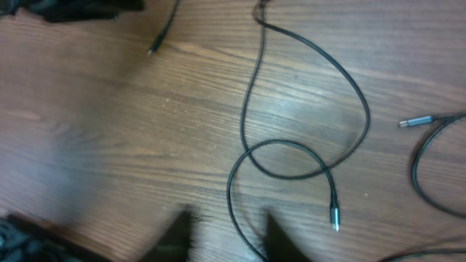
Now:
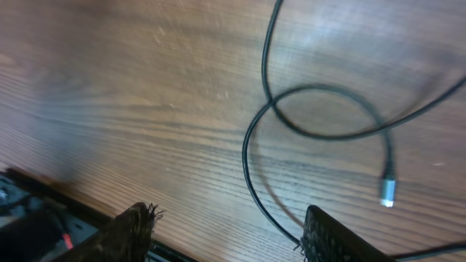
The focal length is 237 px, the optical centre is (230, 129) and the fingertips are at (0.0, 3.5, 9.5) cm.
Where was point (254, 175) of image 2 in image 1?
[236, 210]
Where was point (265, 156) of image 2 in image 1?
[244, 194]
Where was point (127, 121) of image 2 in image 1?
[132, 167]
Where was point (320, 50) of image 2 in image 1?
[280, 115]
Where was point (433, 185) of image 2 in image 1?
[364, 211]
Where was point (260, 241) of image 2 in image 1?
out of view
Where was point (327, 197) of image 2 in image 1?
[292, 226]
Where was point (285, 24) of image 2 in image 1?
[256, 96]
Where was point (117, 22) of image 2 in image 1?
[132, 92]
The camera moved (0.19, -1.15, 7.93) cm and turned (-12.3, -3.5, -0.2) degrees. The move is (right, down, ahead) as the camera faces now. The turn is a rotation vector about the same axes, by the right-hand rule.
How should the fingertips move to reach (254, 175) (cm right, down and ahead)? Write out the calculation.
In image 1: (236, 210)
Lens distortion: small
With the camera's turn undone = (236, 210) rotated by (12.3, 3.5, 0.2) degrees = (250, 156)
Disparity in y = 156 - 175 = -19 px
Pixels from centre = 156 - 129 = 27 px
Depth = (focal length × move down - pixels from centre × move ahead) / disparity = (237 × (-1.15) - 27 × 7.93) / (-19) = (-272.55 - 214.11) / (-19) = -486.66 / (-19) = 25.6 cm
Right of the camera = (x - centre x) × depth / focal length = (254 - 230) × 25.6 / 237 = 2.6 cm
Down from the camera = (y - centre y) × depth / focal length = (175 - 129) × 25.6 / 237 = 5.0 cm
From the fingertips = (right, down, depth) - fingertips = (2.6, 5.0, 25.6) - (0.0, 3.5, 9.5) = (2.6, 1.5, 16.1) cm
Is that point where the fingertips would close? no
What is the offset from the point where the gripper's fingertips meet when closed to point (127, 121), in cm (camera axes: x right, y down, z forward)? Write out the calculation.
In image 1: (132, 167)
Lens distortion: small
With the camera's turn undone = (132, 167) rotated by (12.3, 3.5, 0.2) degrees = (150, 115)
Disparity in x = 150 - 127 = 23 px
Pixels from centre = 150 - 230 = -80 px
Depth = (focal length × move right - pixels from centre × move ahead) / disparity = (237 × 0.19 - (-80) × 7.93) / 23 = (45.03 - (-634.4)) / 23 = 679.43 / 23 = 29.5 cm
Right of the camera ≈ -13.0 cm
Down from the camera ≈ -1.1 cm
From the fingertips = (right, down, depth) - fingertips = (-13.0, -1.1, 29.5) - (0.0, 3.5, 9.5) = (-13.0, -4.6, 20.0) cm
Is that point where the fingertips would close? no
